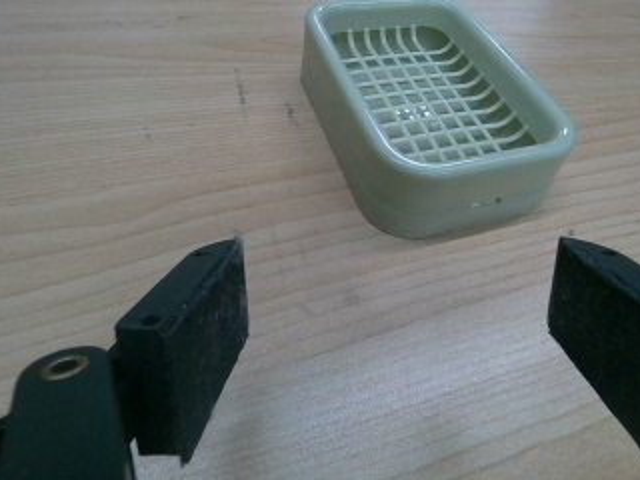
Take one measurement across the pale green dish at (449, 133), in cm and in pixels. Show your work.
Physical size ≈ 9.0 cm
Edges: (332, 149), (516, 65)
Size in pixels = √((516 - 332)² + (149 - 65)²) = 202 px
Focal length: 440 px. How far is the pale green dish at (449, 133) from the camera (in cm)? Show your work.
Depth = focal length · physical size / size in pixels = 440 · 9.0 / 202 = 19.6 cm
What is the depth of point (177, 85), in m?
0.208
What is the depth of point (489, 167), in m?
0.155
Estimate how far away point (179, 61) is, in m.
0.219
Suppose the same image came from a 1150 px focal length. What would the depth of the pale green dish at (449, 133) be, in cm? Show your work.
Depth = focal length · physical size / size in pixels = 1150 · 9.0 / 202 = 51.2 cm
